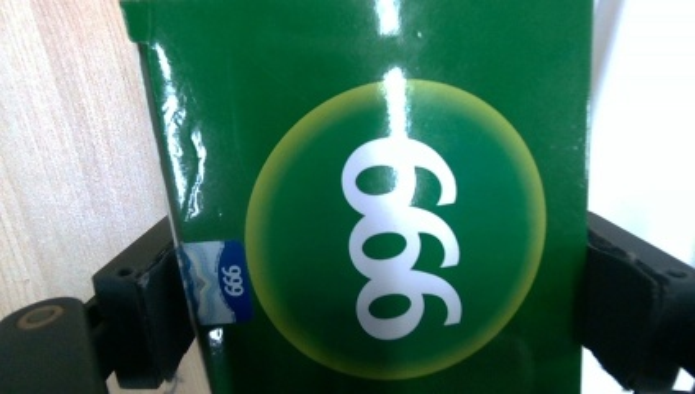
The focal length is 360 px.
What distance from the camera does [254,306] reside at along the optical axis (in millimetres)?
63

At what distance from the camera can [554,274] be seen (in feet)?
0.21

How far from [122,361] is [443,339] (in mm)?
60

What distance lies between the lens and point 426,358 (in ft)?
0.22

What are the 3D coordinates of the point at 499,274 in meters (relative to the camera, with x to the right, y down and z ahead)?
(0.025, 0.013, 0.058)

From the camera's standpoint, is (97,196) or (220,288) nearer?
(220,288)

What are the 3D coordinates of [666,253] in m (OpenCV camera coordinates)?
(0.059, 0.010, 0.065)

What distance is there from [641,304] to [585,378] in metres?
0.09

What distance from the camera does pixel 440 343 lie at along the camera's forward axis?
6.7cm

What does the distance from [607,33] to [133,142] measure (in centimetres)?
16.2

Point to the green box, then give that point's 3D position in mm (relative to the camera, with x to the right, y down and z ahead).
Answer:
[369,197], at (3, 0, 53)

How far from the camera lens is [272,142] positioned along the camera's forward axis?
51 mm

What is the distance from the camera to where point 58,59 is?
117 millimetres

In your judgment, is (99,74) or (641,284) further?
(99,74)

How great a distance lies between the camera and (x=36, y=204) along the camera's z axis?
4.88 inches

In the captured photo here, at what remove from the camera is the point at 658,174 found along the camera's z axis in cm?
12.2
